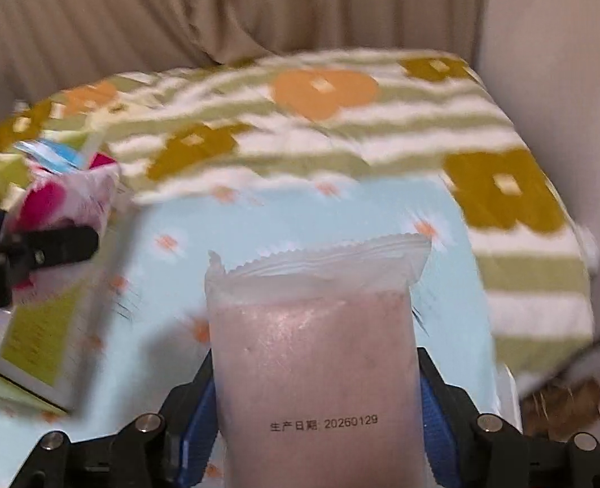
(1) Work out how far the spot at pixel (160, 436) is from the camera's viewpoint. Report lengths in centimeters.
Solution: approximately 7 cm
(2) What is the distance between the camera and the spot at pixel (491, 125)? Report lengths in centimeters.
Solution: approximately 70 cm
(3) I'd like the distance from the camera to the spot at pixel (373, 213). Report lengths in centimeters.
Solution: approximately 37 cm
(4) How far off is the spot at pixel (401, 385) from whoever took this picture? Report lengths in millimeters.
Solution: approximately 95 mm
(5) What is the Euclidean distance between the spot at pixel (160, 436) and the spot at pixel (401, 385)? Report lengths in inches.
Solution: approximately 3 in
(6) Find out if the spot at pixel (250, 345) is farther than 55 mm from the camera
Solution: yes
